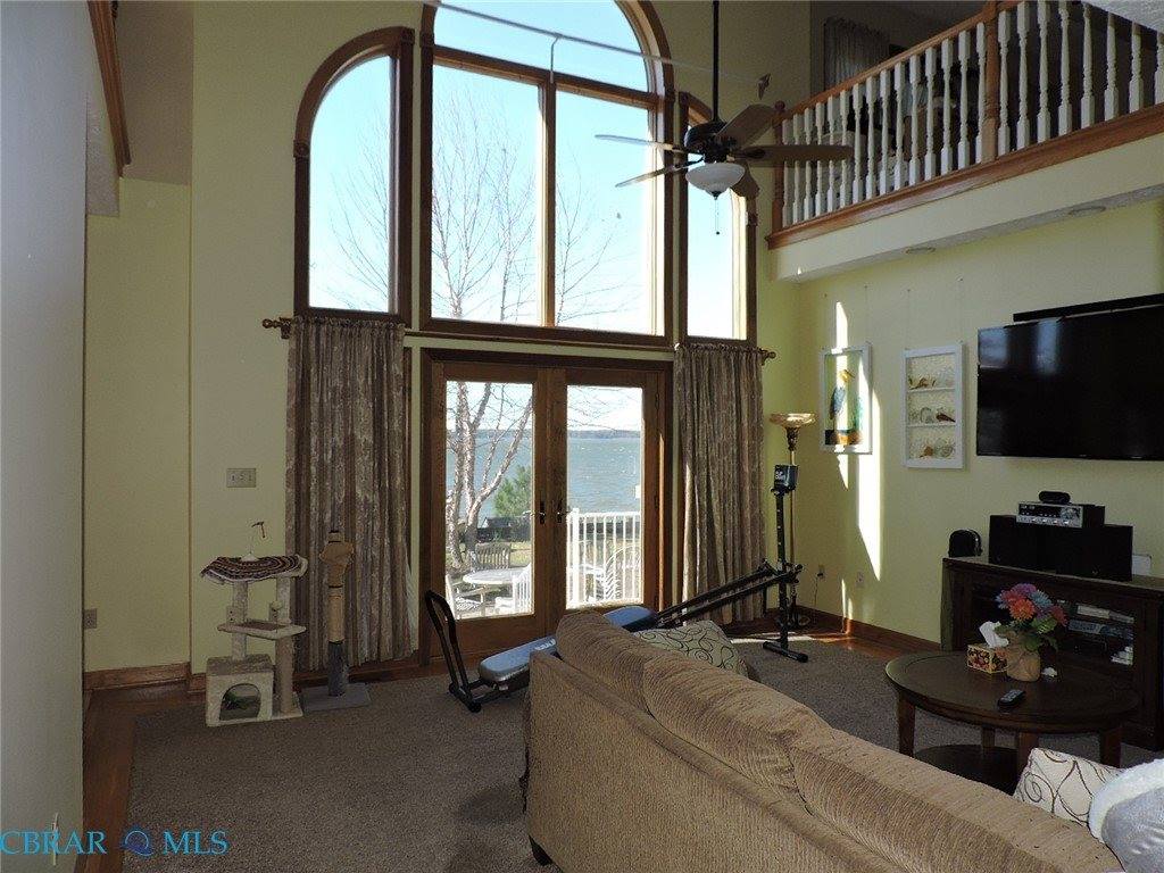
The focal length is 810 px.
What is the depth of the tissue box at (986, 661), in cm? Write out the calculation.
Edges: (965, 659), (1006, 659)
Actual span ≈ 18.2 cm
Span in pixels = 1006 − 965 = 41 px
Depth = focal length × actual span / span in pixels = 810 × 18.2 / 41 = 359.6 cm
